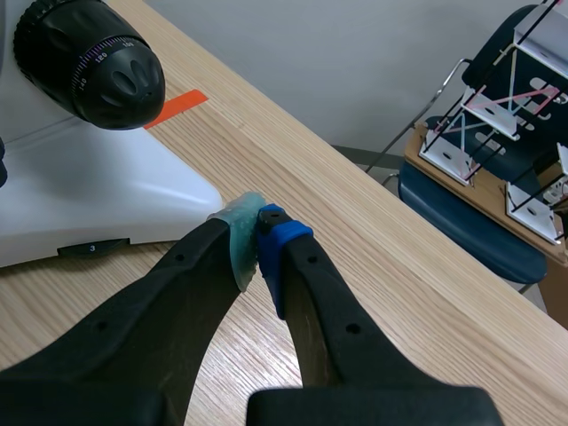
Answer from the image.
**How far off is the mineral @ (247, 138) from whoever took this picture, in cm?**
can't see any mineral

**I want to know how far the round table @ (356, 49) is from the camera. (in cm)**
not found

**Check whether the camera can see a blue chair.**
yes

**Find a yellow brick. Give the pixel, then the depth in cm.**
not in view

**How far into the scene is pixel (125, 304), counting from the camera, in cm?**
7.1 centimetres

